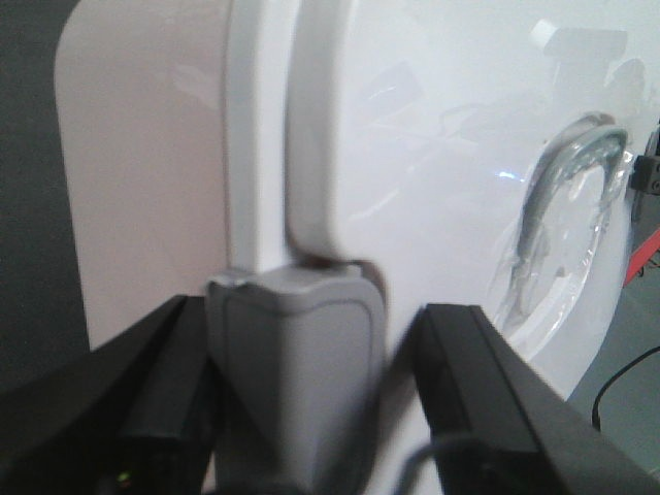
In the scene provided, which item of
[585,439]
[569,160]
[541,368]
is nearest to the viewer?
[585,439]

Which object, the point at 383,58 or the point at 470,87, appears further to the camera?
the point at 470,87

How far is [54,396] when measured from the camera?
0.234 feet

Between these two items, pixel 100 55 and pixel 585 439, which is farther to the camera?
pixel 100 55

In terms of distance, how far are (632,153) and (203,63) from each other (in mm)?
227

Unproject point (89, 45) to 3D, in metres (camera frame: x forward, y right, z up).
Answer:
(0.106, -0.047, 0.037)

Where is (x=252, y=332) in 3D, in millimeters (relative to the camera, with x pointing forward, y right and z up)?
(86, -11, -18)

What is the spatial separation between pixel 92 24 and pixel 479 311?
3.95 inches

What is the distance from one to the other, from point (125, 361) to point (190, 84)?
0.047 meters

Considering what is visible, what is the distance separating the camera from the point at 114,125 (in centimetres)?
10.7

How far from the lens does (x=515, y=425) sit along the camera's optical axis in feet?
0.239

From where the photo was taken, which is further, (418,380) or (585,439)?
(418,380)

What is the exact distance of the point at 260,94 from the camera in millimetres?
80

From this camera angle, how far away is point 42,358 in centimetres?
27.9

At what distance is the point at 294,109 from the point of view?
0.273ft

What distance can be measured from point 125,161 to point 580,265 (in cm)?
23.1

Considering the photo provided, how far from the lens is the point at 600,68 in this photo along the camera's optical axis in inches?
6.71

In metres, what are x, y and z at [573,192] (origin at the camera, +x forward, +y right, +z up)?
(0.191, 0.095, 0.012)

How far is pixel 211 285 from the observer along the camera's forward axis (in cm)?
9.1

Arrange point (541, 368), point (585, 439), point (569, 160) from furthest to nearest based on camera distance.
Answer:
1. point (541, 368)
2. point (569, 160)
3. point (585, 439)

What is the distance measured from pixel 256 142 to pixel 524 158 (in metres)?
0.103

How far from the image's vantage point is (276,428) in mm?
90

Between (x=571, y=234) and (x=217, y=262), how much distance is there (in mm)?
173
